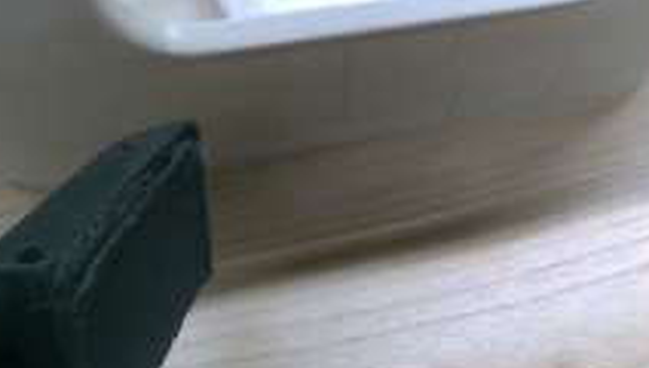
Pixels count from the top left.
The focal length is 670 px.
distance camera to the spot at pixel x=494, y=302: 0.138 m
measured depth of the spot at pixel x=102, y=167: 0.085 m
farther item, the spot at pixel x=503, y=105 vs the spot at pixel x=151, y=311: the spot at pixel x=503, y=105
